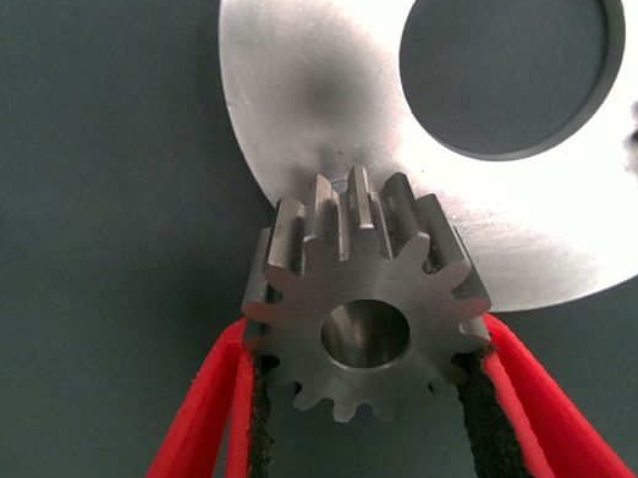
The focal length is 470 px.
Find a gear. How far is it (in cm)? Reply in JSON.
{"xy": [367, 296], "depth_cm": 7.4}
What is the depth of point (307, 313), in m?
0.08
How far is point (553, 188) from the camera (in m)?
0.12
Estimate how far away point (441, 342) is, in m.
0.08
